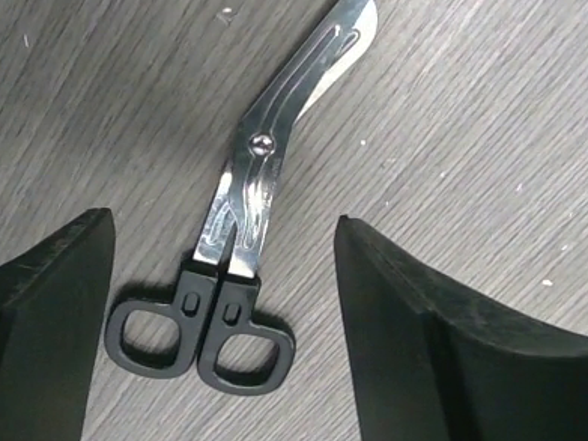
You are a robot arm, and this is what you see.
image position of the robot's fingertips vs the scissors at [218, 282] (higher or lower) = Higher.
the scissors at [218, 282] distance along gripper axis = 5 mm.
